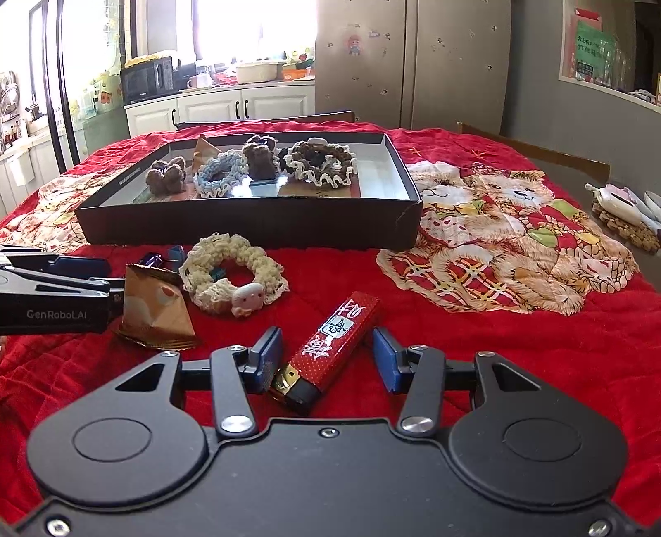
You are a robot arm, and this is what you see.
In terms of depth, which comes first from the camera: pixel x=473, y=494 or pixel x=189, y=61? pixel x=473, y=494
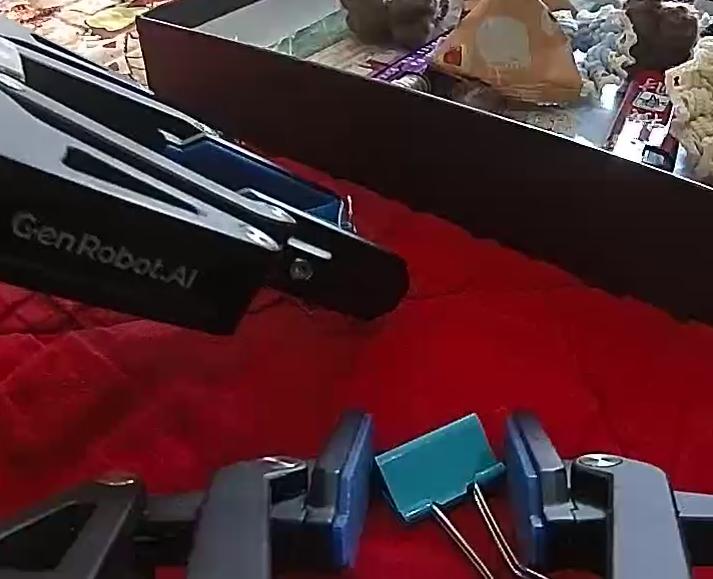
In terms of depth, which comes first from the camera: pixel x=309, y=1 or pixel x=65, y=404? pixel x=65, y=404
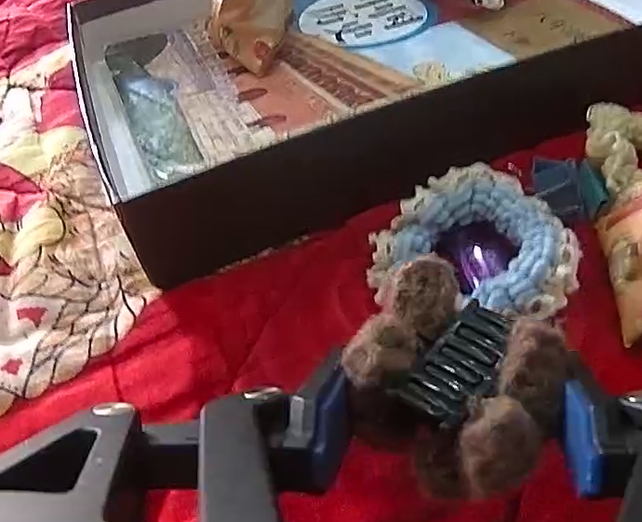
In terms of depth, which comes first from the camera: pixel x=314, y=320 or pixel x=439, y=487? pixel x=439, y=487
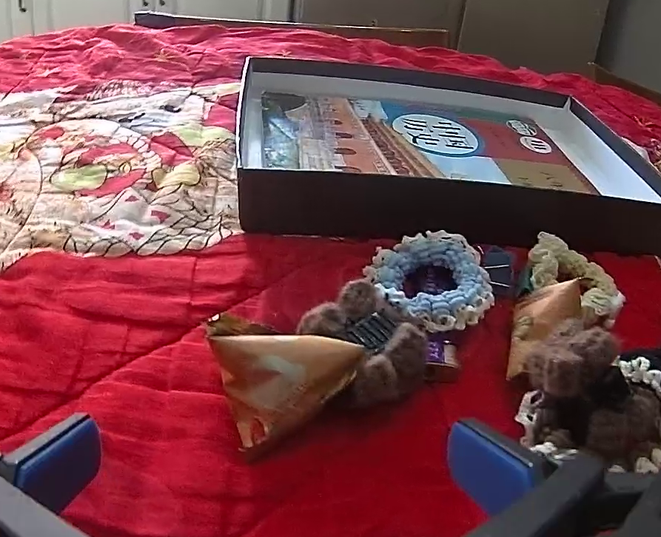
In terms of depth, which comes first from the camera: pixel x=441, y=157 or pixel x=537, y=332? pixel x=537, y=332
